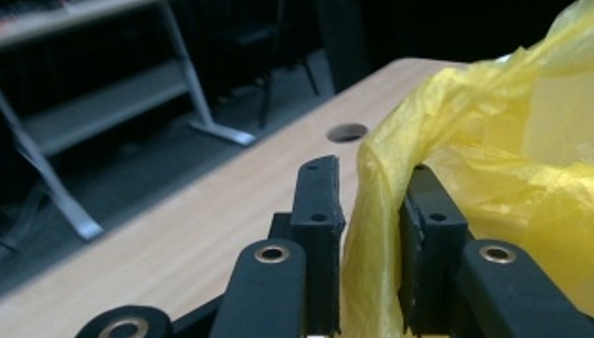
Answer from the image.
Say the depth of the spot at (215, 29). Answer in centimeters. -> 211.7 cm
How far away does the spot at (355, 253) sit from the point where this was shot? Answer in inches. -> 3.7 in
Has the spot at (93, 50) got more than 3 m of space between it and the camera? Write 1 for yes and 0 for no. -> 0
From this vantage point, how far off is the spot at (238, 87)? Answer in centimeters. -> 232.1 cm
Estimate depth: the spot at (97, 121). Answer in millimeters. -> 1809 mm
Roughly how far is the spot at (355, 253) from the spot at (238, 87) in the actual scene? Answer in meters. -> 2.298 m
